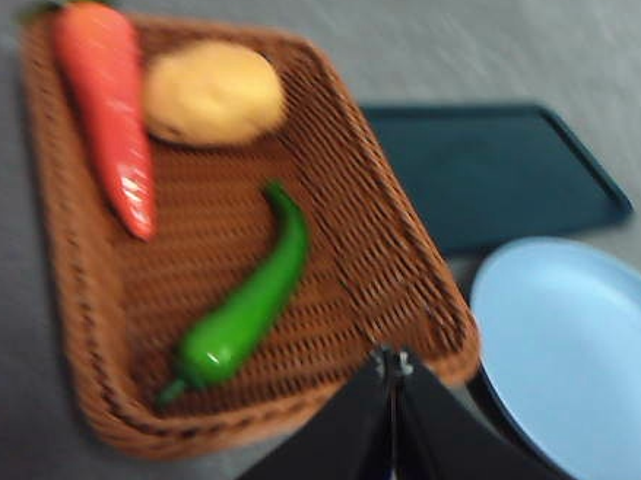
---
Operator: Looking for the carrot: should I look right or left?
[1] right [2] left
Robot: [2] left
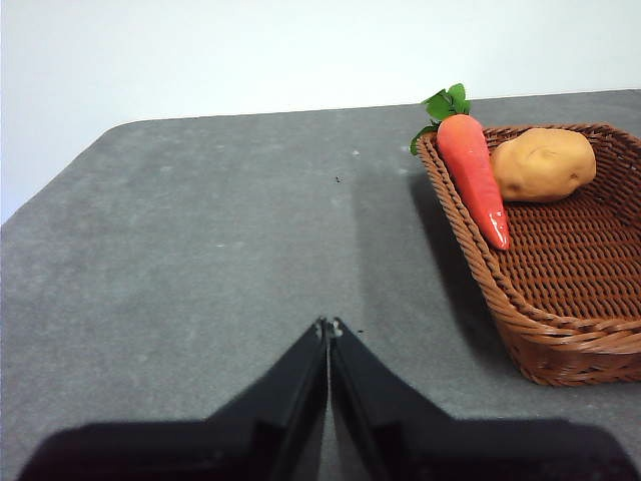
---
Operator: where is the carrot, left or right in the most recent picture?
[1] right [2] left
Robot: [1] right
